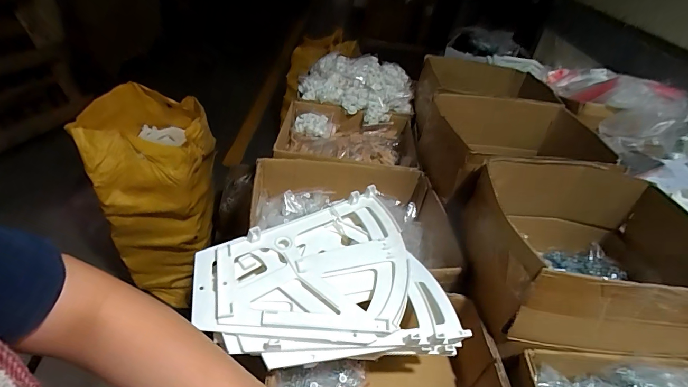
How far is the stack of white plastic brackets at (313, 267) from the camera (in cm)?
48.6
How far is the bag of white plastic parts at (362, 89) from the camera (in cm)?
101.9
